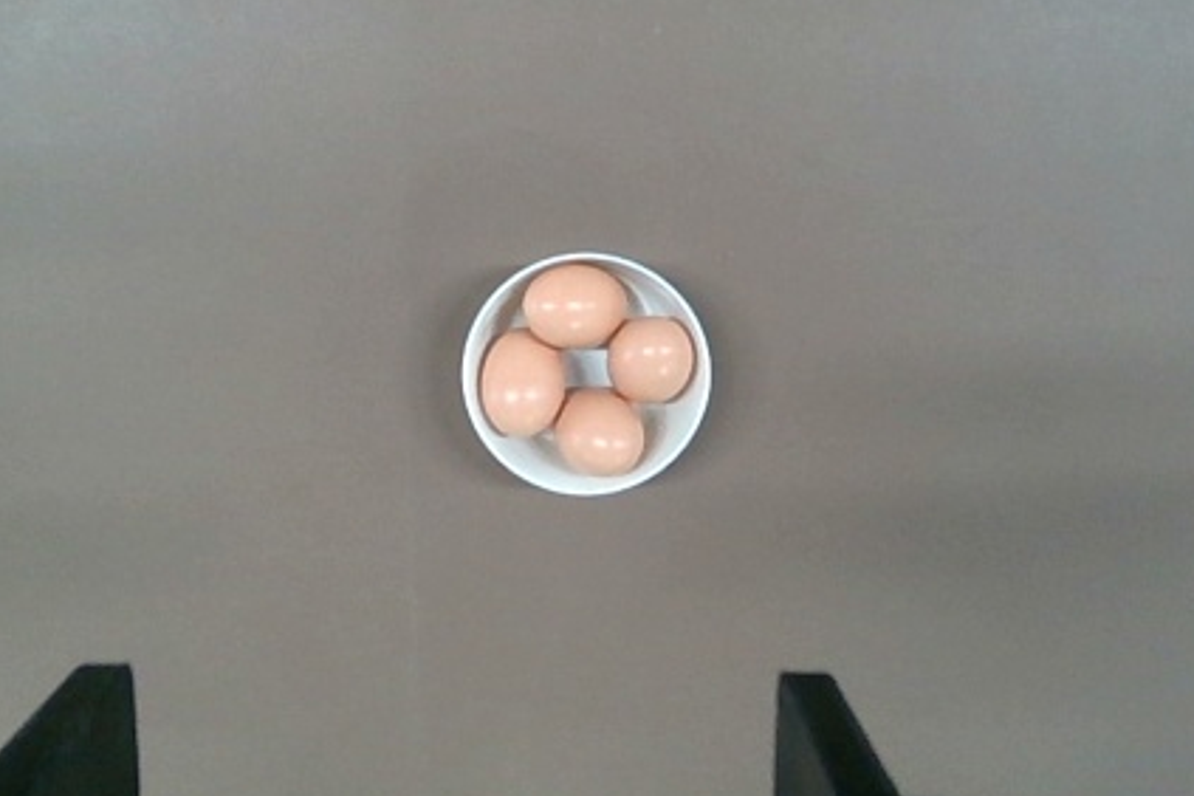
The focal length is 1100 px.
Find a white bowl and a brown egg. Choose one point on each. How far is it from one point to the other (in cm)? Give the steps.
White bowl: at (673, 421), depth: about 53.8 cm
Brown egg: at (571, 300), depth: about 51.7 cm
Offset across the image: about 7.8 cm
Depth offset = 53.8 - 51.7 = 2.1 cm
Distance = sqrt(offset across the image^2 + depth offset^2) = sqrt(7.8^2 + 2.1^2) = 8.1 cm
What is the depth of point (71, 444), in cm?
58.6
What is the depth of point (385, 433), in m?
0.579
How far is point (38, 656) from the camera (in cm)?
60.6
